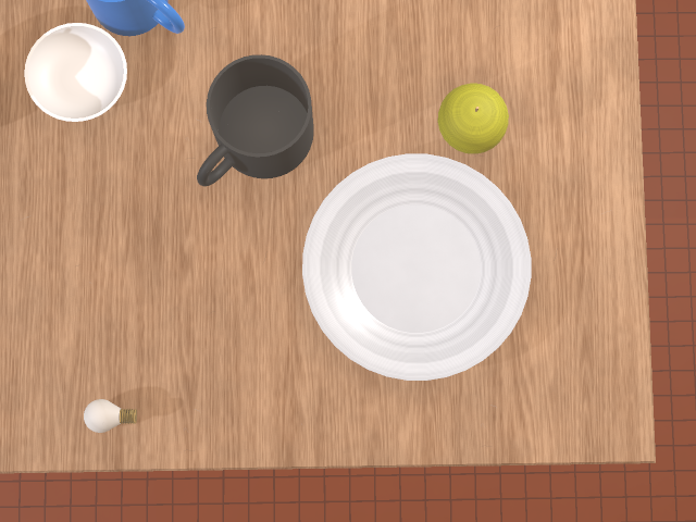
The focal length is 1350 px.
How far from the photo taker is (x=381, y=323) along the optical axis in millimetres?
1242

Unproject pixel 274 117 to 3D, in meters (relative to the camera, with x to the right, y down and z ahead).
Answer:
(-0.069, -0.134, 1.269)

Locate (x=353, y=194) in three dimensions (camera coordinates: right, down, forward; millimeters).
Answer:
(6, -62, 1247)

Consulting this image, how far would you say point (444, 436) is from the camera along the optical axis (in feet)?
4.04

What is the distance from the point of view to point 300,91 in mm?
1228

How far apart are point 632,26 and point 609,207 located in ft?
0.58

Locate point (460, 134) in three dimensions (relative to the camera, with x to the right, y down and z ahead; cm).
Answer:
(10.2, -11.4, 122.0)

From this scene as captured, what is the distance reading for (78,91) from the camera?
1.27 m

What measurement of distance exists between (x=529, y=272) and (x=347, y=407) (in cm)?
20.7

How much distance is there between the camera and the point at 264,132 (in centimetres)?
126.7

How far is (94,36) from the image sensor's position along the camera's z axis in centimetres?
127.0

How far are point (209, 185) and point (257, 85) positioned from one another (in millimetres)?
113

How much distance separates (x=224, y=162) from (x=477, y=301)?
0.870ft

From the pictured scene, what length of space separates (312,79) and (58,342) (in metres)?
0.34

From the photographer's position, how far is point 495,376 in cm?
124.0

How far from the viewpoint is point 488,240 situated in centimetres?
124.9

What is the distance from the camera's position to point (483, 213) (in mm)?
1249

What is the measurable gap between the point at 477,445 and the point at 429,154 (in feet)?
0.89
